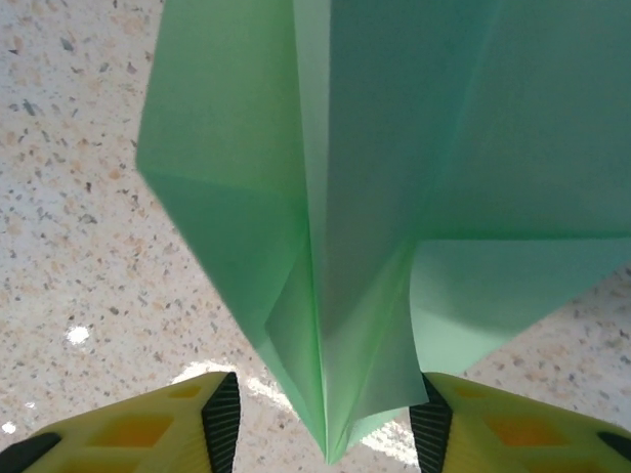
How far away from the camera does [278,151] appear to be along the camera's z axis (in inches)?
4.28

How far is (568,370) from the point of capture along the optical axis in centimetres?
11.1

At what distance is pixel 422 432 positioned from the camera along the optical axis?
0.08 m

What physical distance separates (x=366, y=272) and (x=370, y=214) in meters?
0.01

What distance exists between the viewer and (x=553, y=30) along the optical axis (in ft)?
0.28

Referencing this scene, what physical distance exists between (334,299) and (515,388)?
0.06 metres

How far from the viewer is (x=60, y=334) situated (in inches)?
6.51

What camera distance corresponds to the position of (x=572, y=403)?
115mm

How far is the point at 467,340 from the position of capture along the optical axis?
0.11 m

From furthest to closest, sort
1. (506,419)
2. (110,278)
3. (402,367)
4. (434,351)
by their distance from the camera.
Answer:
(110,278)
(434,351)
(402,367)
(506,419)

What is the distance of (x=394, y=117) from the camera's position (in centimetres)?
9.5

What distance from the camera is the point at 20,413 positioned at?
196 millimetres

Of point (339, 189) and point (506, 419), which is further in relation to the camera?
point (339, 189)

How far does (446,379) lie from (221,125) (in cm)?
8.5

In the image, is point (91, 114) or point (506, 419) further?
point (91, 114)

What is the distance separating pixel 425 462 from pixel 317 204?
0.06 meters

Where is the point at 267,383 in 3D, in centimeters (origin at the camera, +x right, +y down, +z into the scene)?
(-1.7, 5.3, 14.4)

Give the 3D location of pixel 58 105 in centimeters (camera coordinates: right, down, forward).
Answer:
(-8.0, -4.1, 12.4)

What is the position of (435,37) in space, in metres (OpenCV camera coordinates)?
(0.027, -0.044, 0.088)

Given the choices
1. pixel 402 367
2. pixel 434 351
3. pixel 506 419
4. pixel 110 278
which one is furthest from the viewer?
pixel 110 278

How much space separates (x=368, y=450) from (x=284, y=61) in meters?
0.13

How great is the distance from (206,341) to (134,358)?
0.04m

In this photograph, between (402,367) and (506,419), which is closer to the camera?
(506,419)
